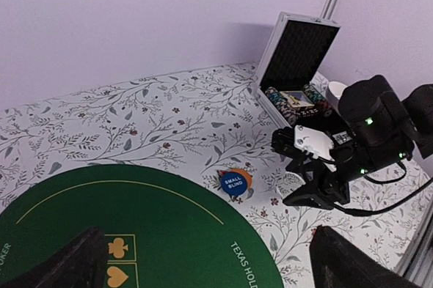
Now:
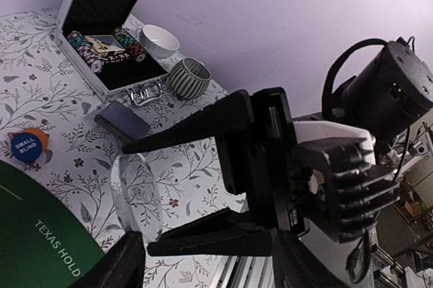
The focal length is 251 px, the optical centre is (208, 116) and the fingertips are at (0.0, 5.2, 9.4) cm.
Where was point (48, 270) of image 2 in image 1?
[233, 282]
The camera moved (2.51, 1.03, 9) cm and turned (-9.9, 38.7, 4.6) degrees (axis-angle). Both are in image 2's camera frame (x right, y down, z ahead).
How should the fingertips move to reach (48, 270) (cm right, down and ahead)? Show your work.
Match in image 1: (233, 282)
Lens distortion: too large to triangulate
Depth by eye: about 21.5 cm
Right of the camera: about -18.8 cm
Down from the camera: about 18.1 cm
From the fingertips = (right, down, depth) - fingertips = (-18.8, 18.1, 21.5) - (0.0, 5.2, 9.4) = (-18.8, 12.9, 12.1) cm
Would closing now pinch that exact spot? no
